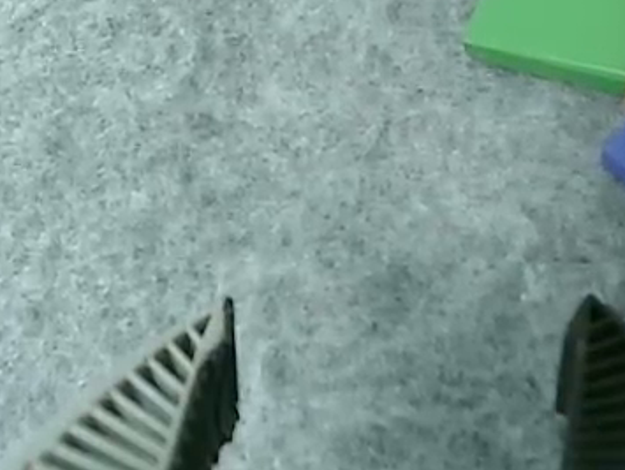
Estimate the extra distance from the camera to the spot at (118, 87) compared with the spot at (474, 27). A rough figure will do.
It's 3 centimetres deeper.
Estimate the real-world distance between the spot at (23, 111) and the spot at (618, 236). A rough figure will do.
Roughly 15 centimetres in a straight line.
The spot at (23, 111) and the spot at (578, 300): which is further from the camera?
Looks like the spot at (23, 111).
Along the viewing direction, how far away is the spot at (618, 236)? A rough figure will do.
Depth: 15 centimetres.
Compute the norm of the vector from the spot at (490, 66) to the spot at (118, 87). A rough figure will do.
roughly 9 centimetres
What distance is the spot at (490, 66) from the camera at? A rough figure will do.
Looks like 17 centimetres.
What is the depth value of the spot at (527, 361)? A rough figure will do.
Maybe 15 centimetres.
